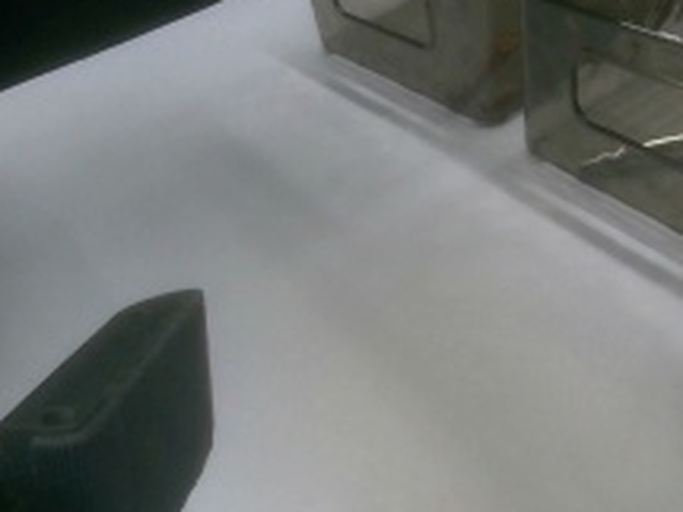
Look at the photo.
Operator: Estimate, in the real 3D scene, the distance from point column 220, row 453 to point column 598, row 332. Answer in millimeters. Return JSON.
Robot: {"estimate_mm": 133}
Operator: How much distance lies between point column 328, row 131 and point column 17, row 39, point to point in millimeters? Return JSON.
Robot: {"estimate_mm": 994}
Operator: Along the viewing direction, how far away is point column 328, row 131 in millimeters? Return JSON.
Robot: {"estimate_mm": 358}
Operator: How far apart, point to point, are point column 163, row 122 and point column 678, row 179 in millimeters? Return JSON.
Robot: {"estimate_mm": 276}
